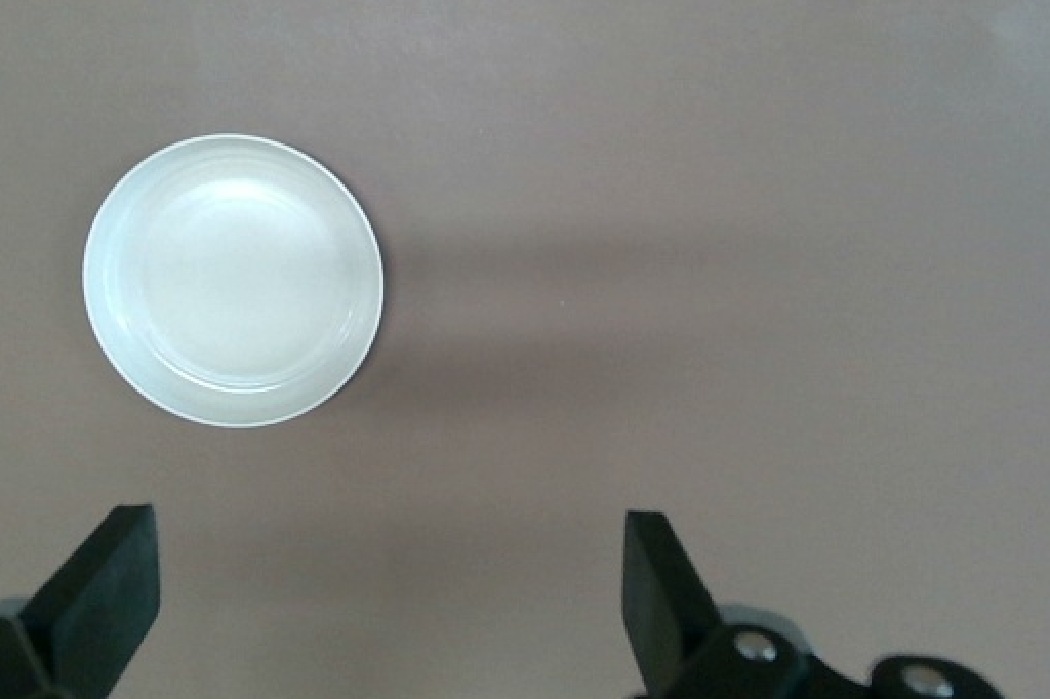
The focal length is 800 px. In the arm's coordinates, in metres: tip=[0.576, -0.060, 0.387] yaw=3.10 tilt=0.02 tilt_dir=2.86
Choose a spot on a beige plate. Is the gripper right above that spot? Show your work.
Beige plate: pixel (232, 283)
Where the gripper would land: (421, 259)
Offset right in the picture ≈ -0.129 m
Offset up in the picture ≈ -0.015 m
Picture right, in the arm's axes = (cos(yaw), sin(yaw)) = (cos(3.10), sin(3.10)) = (-0.999, 0.042)
Picture up, in the arm's axes = (-sin(yaw), cos(yaw)) = (-0.042, -0.999)
Move = offset right × picture right + offset up × picture up = -0.129 × (-0.999, 0.042) + (-0.015) × (-0.042, -0.999) = (0.130, 0.010) m
Goal = tip + move = (0.576, -0.060) + (0.130, 0.010) = (0.706, -0.050) m
Distance to move = √(0.130² + 0.010²) = 0.130 m
Lined up (within 0.02 m)? 0.130 ≥ 0.02, so no
